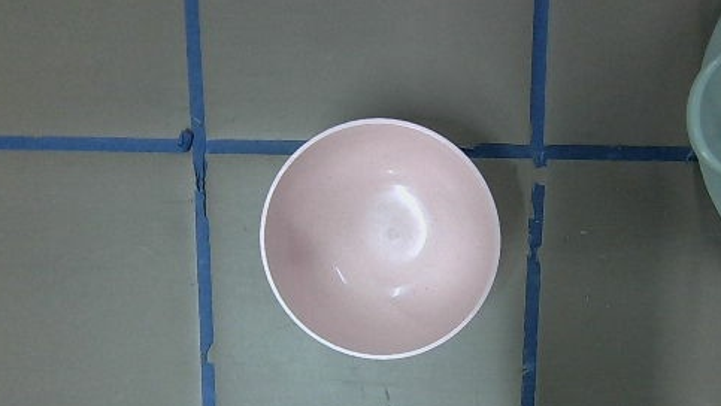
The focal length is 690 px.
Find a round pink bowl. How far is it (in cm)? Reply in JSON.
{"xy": [379, 236], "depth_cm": 48.8}
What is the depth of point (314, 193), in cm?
46.3
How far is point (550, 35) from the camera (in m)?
0.465
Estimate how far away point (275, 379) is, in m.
0.517
